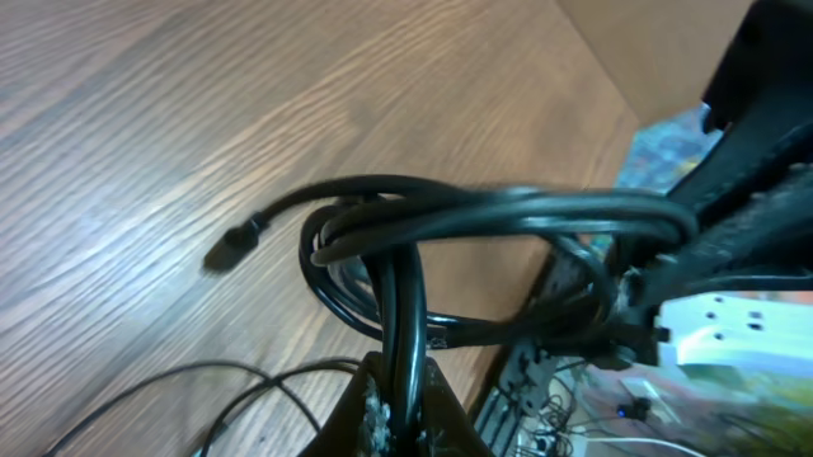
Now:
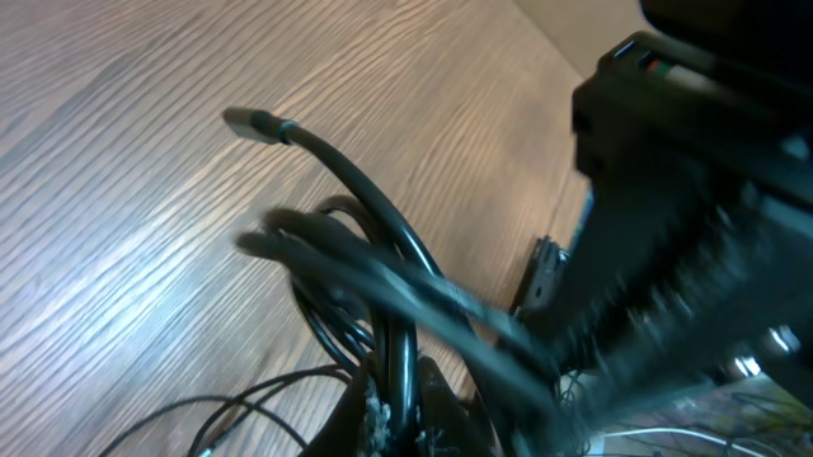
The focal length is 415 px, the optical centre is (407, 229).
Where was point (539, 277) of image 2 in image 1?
[556, 273]
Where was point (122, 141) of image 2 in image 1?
[179, 91]
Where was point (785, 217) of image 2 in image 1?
moved
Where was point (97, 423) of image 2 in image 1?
[137, 354]
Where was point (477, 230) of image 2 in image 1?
hidden
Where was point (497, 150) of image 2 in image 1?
[527, 145]
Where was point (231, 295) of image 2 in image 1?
[268, 251]
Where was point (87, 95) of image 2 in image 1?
[149, 43]
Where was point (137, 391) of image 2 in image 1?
[175, 330]
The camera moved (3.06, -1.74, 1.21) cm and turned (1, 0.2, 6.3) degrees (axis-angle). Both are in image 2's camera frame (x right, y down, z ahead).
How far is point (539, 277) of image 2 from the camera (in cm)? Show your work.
Same point in image 1: (556, 273)
Lens distortion: small
With the camera's turn undone = (556, 273) rotated by (-1, -0.2, -6.3) degrees = (559, 264)
Disparity in x = 559 - 539 = 20 px
Pixels from centre = 559 - 407 = 152 px
Depth = (focal length · move right - pixels from centre · move ahead) / disparity = (415 · 3.06 - 152 · 1.21) / 20 = (1269.9 - 183.92) / 20 = 1085.98 / 20 = 54.3 cm
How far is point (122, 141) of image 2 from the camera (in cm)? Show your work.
Same point in image 1: (179, 91)
Lens distortion: small
With the camera's turn undone = (179, 91) rotated by (-1, -0.2, -6.3) degrees = (165, 125)
Disparity in x = 165 - 122 = 43 px
Pixels from centre = 165 - 407 = -242 px
Depth = (focal length · move right - pixels from centre · move ahead) / disparity = (415 · 3.06 - (-242) · 1.21) / 43 = (1269.9 - (-292.82)) / 43 = 1562.72 / 43 = 36.3 cm
